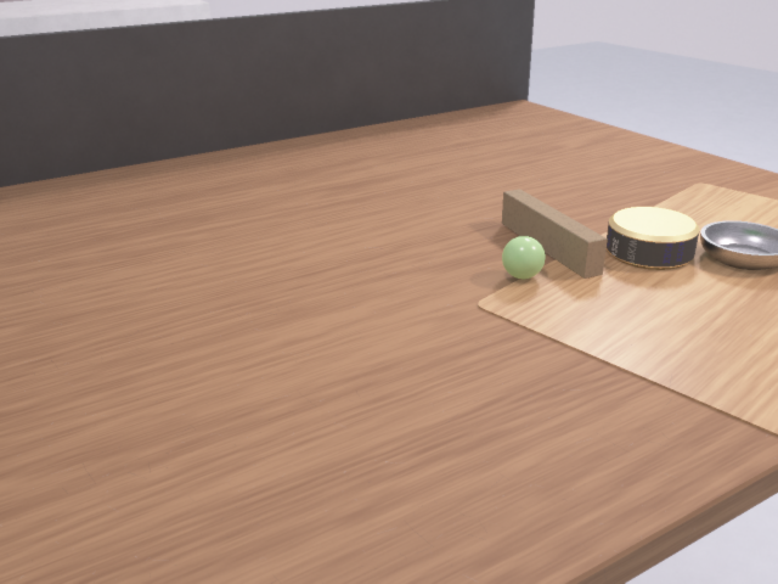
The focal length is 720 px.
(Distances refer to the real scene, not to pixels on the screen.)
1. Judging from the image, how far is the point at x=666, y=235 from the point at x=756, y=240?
~123 mm.
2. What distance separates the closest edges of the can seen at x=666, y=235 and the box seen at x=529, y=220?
~30 mm.
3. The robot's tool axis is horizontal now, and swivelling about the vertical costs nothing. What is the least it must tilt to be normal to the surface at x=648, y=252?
~0 degrees.
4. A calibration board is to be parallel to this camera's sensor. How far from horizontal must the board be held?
~62 degrees.
